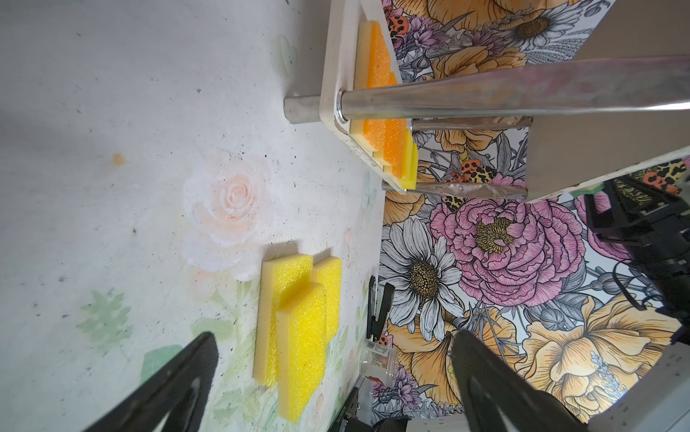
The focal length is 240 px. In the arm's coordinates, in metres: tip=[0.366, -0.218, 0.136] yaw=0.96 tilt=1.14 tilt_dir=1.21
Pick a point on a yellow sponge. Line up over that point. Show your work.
Yellow sponge: at (286, 272)
Where the gripper would land: (146, 274)
Offset right in the picture: about 0.112 m
Offset up in the picture: about -0.047 m
Picture right, in the arm's axes = (cos(yaw), sin(yaw)) = (cos(0.96), sin(0.96)) = (0.574, 0.819)
Picture up, in the arm's axes = (-sin(yaw), cos(yaw)) = (-0.819, 0.574)
Move = offset right * picture right + offset up * picture up = 0.112 * (0.574, 0.819) + (-0.047) * (-0.819, 0.574) = (0.103, 0.065) m
New position = tip + move = (0.366, -0.218) + (0.103, 0.065) = (0.469, -0.153) m
Distance to move = sqrt(0.103^2 + 0.065^2) = 0.122 m
Lined up before the move (within 0.02 m)? 0.122 >= 0.02, so no
